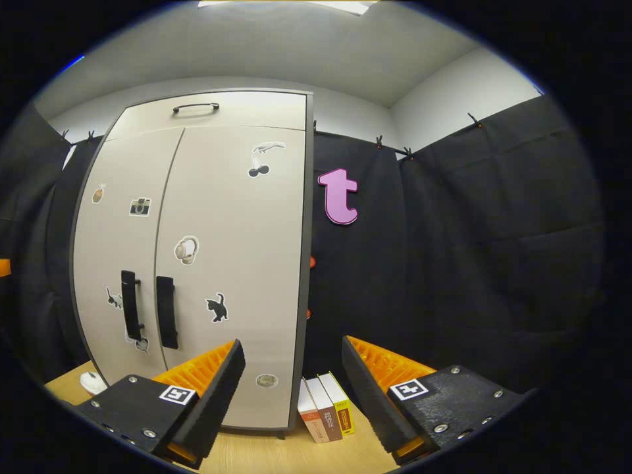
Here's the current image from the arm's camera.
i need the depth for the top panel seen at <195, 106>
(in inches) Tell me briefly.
The range from the camera to the top panel seen at <195, 106> is 12.8 inches.
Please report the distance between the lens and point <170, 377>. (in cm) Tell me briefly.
Seen from the camera, point <170, 377> lies at a depth of 6.7 centimeters.
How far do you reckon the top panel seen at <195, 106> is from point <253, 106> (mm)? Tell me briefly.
The 3D distance between the top panel seen at <195, 106> and point <253, 106> comes to 136 millimeters.
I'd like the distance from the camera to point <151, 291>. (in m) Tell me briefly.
The distance between the lens and point <151, 291> is 0.255 meters.
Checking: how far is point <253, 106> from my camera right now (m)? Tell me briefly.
In this image, the depth of point <253, 106> is roughly 0.367 meters.
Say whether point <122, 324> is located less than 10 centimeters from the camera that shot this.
No
